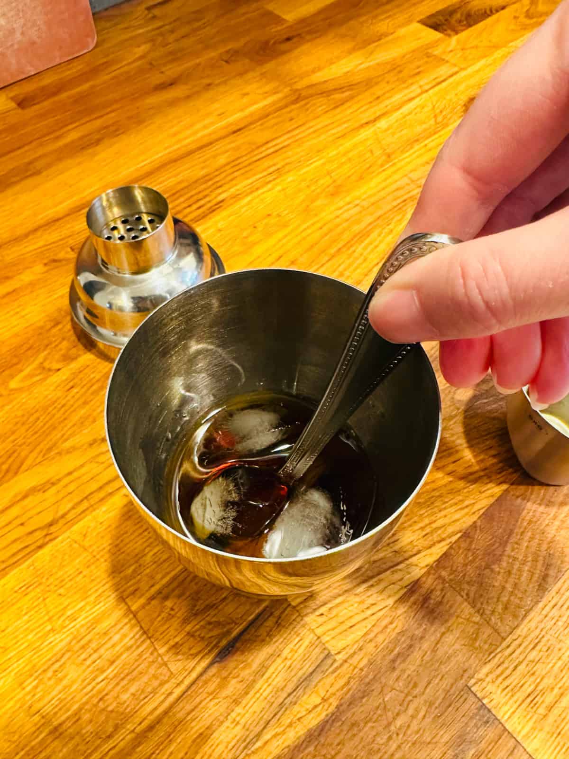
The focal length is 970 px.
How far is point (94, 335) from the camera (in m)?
0.406
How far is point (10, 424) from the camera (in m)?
0.386
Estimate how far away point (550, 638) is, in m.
0.339
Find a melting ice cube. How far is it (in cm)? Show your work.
Position in the image: (305, 527)
Edge pixels: (262, 553), (334, 508)
Size in pixels = sqrt((334 - 262)^2 + (553 - 508)^2) = 85 px
Physical size ≈ 3.0 cm
Depth = focal length * physical size / size in pixels = 970 * 3.0 / 85 = 34.2 cm
